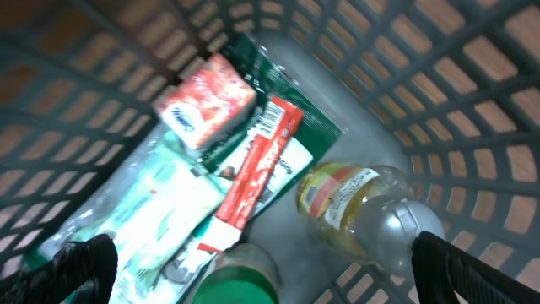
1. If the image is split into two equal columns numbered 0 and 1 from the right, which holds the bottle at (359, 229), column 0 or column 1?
Column 0.
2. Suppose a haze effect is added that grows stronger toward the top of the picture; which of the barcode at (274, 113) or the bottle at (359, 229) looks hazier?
The barcode.
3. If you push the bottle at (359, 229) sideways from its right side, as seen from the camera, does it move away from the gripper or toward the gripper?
Toward the gripper.
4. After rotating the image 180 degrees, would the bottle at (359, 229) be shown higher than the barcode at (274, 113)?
Yes.
